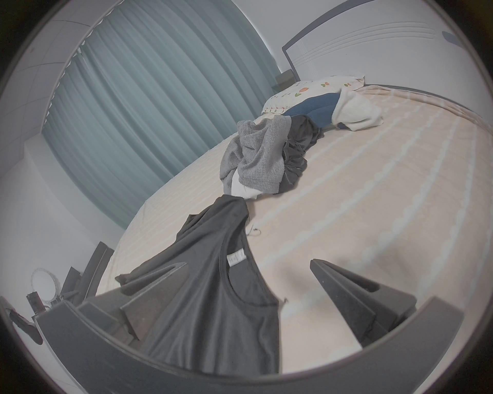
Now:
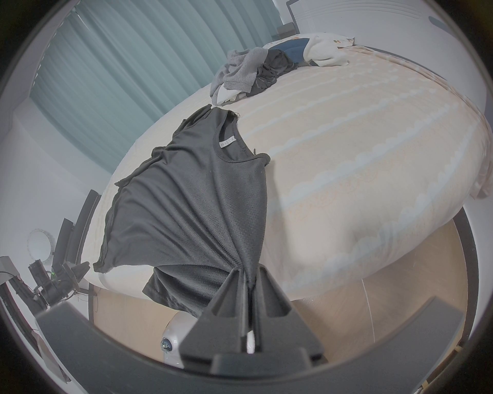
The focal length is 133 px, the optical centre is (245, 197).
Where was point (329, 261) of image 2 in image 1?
out of view
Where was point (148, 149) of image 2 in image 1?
[153, 230]
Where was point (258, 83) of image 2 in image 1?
[289, 177]
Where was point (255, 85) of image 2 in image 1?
[284, 181]
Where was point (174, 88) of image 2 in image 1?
[182, 149]
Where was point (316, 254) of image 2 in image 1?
out of view
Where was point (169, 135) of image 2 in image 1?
[174, 225]
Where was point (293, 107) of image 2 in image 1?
[358, 248]
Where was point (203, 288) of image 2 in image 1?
out of view
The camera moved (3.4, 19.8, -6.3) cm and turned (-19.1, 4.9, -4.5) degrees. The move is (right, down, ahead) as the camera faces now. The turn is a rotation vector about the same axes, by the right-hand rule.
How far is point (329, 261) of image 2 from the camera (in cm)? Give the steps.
Same point in image 1: out of view, so can't triangulate
Depth by eye: about 9.4 cm
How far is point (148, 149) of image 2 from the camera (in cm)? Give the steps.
Same point in image 1: (153, 230)
Lens distortion: too large to triangulate
Depth by eye: about 54.5 cm
